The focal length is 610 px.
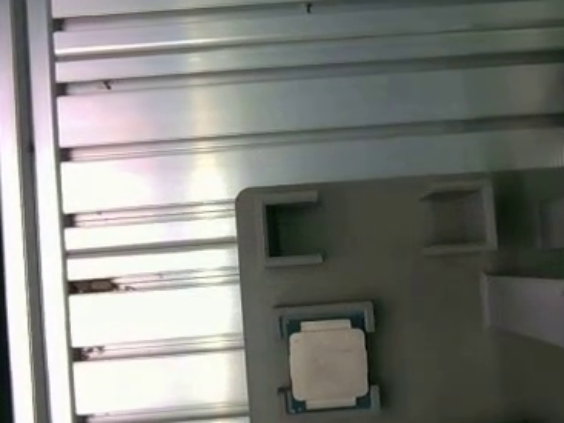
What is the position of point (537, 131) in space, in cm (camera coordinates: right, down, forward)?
(15.6, -4.9, 36.5)

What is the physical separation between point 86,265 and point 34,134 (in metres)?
0.085

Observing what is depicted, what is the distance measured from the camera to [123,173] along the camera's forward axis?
14.64 inches

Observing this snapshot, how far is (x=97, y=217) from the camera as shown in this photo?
37.4cm

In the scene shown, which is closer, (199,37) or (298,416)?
(298,416)

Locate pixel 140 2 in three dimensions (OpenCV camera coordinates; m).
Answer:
(-0.086, -0.128, 0.379)

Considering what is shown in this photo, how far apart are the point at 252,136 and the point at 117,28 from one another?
0.106 m

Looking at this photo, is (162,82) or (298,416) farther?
(162,82)

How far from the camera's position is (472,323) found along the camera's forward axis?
0.352 meters

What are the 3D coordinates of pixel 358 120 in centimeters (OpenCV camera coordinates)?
(4.7, -5.5, 37.0)

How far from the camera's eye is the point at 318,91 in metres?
0.372

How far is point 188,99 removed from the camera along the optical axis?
374 millimetres

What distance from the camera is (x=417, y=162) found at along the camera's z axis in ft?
1.201

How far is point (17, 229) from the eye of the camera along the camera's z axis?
14.51 inches

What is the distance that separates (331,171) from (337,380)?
123 millimetres

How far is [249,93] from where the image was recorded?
373mm

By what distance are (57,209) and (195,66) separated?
120 mm

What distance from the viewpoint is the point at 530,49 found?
1.215 feet

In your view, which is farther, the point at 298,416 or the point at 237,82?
the point at 237,82

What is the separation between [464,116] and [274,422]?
215 millimetres

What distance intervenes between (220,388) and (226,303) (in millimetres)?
50
